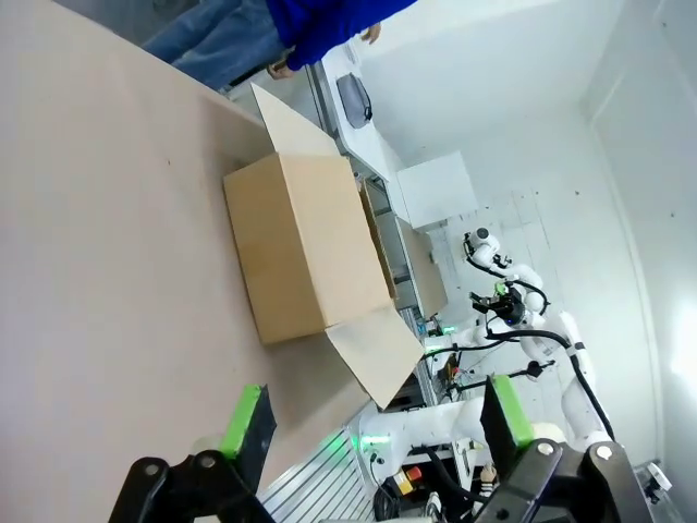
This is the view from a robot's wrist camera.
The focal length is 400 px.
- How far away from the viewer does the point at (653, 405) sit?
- 260 cm
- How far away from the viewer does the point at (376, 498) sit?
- 100 cm
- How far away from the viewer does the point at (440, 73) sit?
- 243 cm
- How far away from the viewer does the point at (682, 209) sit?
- 197 cm
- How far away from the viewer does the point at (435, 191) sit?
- 241 cm
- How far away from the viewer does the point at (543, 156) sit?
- 315 cm
